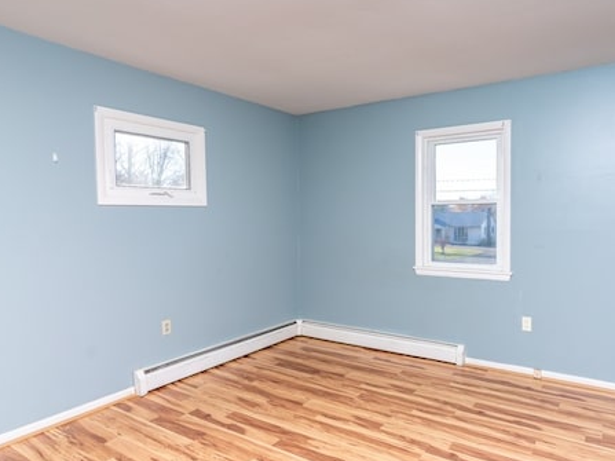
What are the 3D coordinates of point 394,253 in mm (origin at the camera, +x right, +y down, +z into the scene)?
(840, 223, 3864)

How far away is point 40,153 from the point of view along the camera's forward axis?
8.82 ft

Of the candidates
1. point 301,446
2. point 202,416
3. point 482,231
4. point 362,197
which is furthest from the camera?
point 362,197

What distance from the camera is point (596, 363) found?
2.80 meters

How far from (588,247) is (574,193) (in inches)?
16.2

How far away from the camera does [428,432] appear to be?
2.36m

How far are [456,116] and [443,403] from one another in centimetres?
230

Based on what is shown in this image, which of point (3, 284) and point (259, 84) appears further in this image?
point (259, 84)

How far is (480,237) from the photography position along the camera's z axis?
3393mm

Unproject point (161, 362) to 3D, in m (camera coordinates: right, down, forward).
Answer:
(-1.10, 1.02, 3.33)

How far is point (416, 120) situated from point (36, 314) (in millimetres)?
3154

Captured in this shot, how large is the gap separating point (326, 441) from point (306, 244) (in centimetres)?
243

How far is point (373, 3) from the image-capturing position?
207 cm

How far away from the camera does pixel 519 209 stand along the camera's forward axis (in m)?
3.12

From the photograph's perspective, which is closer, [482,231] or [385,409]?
[385,409]

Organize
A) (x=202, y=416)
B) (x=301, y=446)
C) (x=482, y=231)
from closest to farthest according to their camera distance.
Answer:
(x=301, y=446) < (x=202, y=416) < (x=482, y=231)

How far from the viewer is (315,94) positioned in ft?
12.2

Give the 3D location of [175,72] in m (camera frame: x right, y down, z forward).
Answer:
(-0.96, -1.18, 3.21)

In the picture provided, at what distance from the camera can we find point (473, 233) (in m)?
3.44

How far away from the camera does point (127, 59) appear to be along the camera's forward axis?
2985 mm

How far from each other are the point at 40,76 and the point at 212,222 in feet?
5.04

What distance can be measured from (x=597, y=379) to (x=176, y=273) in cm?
331

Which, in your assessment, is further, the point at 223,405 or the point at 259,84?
the point at 259,84
